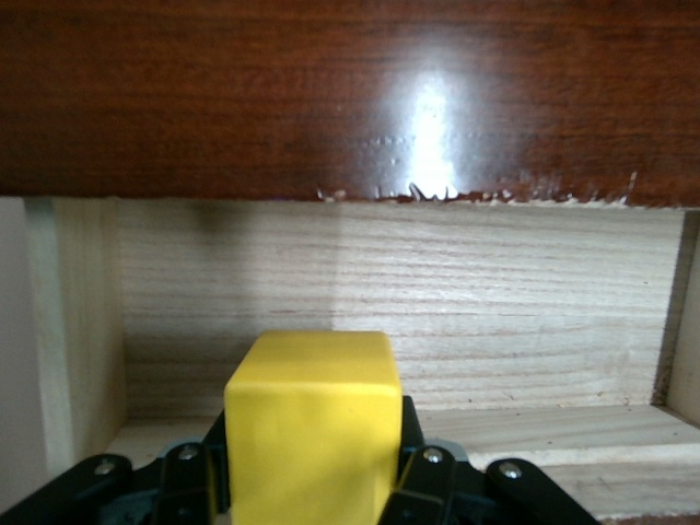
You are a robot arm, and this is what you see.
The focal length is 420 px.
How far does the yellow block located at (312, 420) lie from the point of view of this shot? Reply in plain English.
From the lens, the yellow block located at (312, 420) is about 11.8cm away.
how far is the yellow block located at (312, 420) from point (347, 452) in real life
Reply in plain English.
Measured in 3D, the distance from point (347, 452) to the yellow block located at (312, 420) is 1.4cm.
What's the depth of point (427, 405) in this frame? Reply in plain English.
Relative to the camera, point (427, 405) sits at a depth of 22.9cm.
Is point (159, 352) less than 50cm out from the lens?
Yes.
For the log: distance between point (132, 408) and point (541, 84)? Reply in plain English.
The distance of point (132, 408) from point (541, 84) is about 22.4cm.
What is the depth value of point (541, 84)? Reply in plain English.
From the viewpoint of this photo, point (541, 84) is 12.4cm away.
